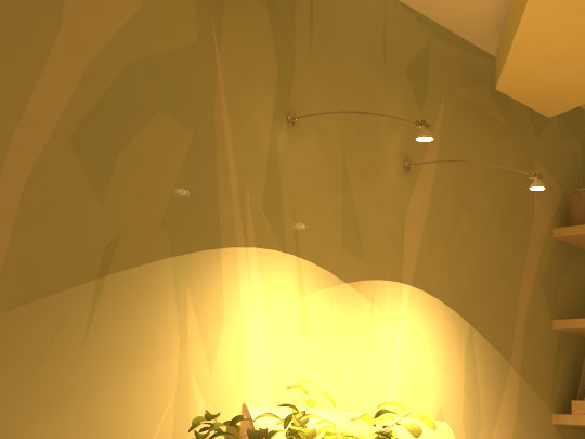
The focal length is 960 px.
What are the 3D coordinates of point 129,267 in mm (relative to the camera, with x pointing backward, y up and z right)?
(-2521, -126, -432)

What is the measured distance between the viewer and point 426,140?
2.73 meters

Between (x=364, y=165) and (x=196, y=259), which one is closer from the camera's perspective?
(x=196, y=259)

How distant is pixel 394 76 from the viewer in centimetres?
353

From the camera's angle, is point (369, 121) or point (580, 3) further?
point (369, 121)

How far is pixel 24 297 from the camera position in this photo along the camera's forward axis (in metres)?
2.27

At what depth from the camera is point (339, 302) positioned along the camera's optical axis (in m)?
3.15

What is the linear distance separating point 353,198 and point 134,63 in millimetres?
973

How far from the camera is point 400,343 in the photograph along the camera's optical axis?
3.37 meters

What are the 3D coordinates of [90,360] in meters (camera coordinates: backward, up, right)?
(-2.39, -0.36, -0.51)

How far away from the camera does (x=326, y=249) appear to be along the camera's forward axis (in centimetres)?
313

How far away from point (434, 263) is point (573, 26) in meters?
0.94

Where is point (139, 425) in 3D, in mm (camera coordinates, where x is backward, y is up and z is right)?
(-2478, -541, -402)

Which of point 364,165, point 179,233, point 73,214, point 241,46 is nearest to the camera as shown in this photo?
point 73,214

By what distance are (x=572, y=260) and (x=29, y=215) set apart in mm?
2806

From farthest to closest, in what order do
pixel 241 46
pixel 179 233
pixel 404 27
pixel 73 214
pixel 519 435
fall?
pixel 519 435, pixel 404 27, pixel 241 46, pixel 179 233, pixel 73 214

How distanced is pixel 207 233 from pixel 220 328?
276 millimetres

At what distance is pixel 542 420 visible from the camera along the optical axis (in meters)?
4.03

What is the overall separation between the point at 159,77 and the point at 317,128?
0.67m

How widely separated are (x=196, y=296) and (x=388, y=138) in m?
1.10

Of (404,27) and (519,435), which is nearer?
(404,27)

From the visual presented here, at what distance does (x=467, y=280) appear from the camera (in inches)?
147

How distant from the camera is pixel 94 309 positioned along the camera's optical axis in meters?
2.42
